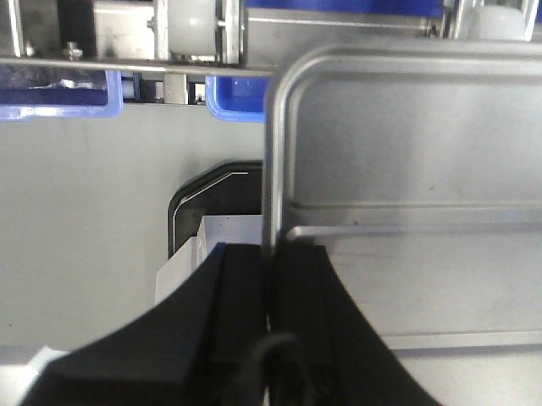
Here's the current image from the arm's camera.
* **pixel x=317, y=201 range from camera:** 5 inches
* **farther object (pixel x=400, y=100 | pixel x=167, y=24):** Pixel x=167, y=24
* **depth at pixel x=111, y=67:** 8 inches
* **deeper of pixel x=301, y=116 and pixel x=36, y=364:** Pixel x=36, y=364
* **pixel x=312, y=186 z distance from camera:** 5 inches
